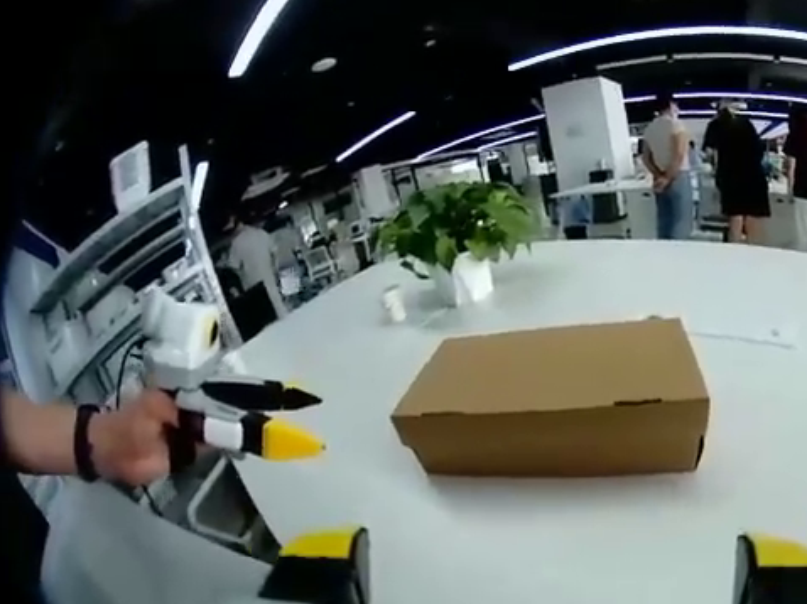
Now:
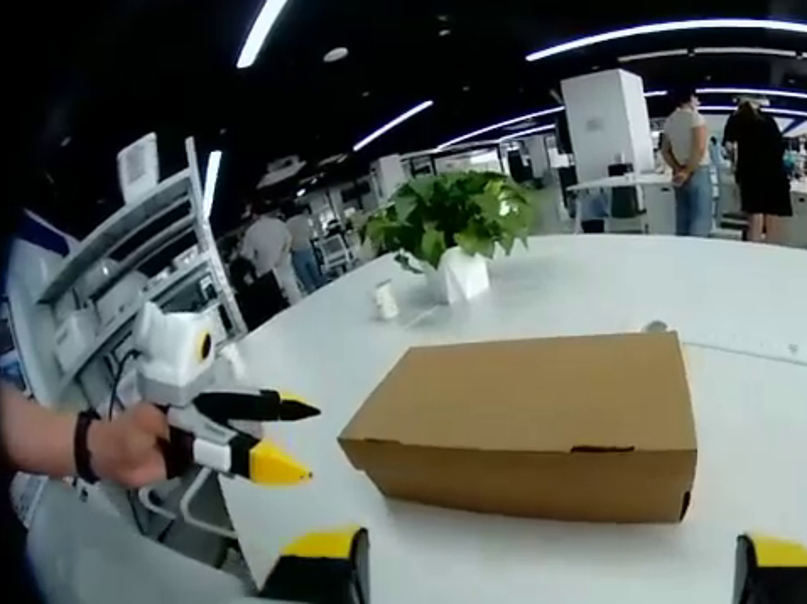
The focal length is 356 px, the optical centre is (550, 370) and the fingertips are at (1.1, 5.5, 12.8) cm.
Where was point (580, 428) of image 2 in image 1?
[608, 391]
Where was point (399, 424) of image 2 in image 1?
[450, 400]
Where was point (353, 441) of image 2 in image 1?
[408, 417]
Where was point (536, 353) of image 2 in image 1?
[563, 338]
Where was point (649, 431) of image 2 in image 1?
[667, 388]
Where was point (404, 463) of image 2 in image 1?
[449, 436]
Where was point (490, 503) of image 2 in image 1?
[522, 467]
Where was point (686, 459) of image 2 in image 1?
[700, 408]
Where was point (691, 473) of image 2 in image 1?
[704, 421]
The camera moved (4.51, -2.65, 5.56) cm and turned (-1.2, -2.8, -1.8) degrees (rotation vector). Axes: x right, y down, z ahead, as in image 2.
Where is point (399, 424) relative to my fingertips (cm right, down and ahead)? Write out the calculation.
In image 1: (450, 400)
Lens distortion: too large to triangulate
Depth by eye ~ 27.8 cm
Right of the camera ~ -12.7 cm
Down from the camera ~ 4.6 cm
Offset = (right, down, depth) - fingertips = (-12.7, 4.6, 27.8) - (1.1, 5.5, 12.8) = (-13.8, -0.9, 15.0) cm
Would closing now pinch that exact spot? no
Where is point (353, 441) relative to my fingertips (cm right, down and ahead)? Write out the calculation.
In image 1: (408, 417)
Lens distortion: too large to triangulate
Depth by eye ~ 27.5 cm
Right of the camera ~ -17.3 cm
Down from the camera ~ 6.3 cm
Offset = (right, down, depth) - fingertips = (-17.3, 6.3, 27.5) - (1.1, 5.5, 12.8) = (-18.4, 0.8, 14.7) cm
Would closing now pinch that exact spot? no
